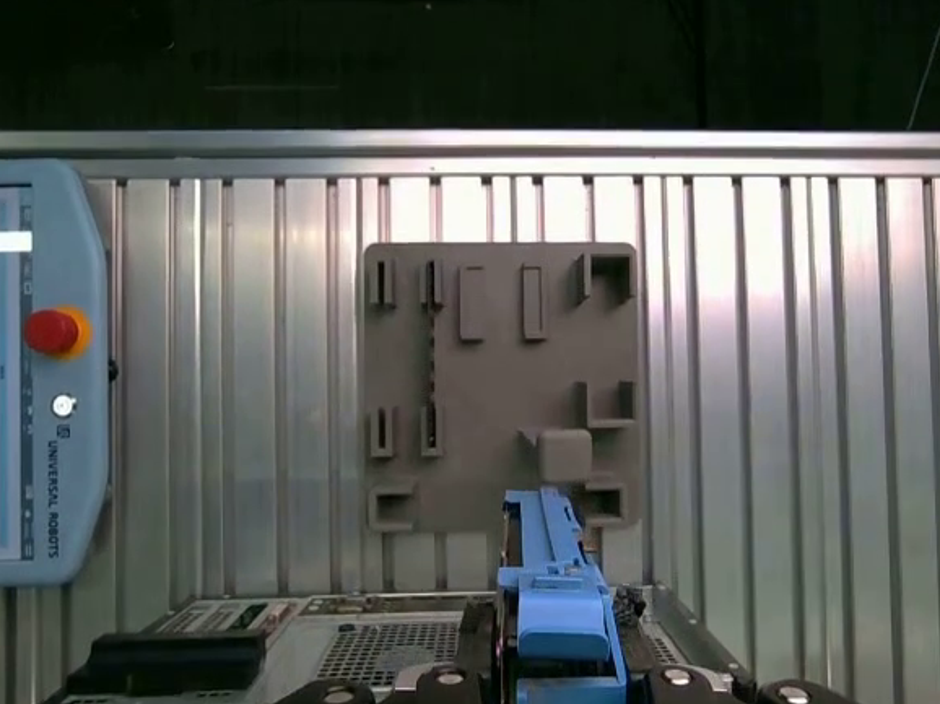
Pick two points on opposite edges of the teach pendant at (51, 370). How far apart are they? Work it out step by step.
Real size ≈ 29.0 cm
Endpoints: (51, 161), (51, 584)
Apparent size = 584 − 161 = 423 px
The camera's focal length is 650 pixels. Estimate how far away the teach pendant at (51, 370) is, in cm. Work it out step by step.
Depth = focal length × real size ÷ apparent size = 650 × 29.0 ÷ 423 = 44.6 cm
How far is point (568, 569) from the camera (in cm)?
17.3
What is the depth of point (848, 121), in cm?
135.3
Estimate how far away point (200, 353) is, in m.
0.482
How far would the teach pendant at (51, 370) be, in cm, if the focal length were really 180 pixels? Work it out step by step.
Depth = focal length × real size ÷ apparent size = 180 × 29.0 ÷ 423 = 12.3 cm
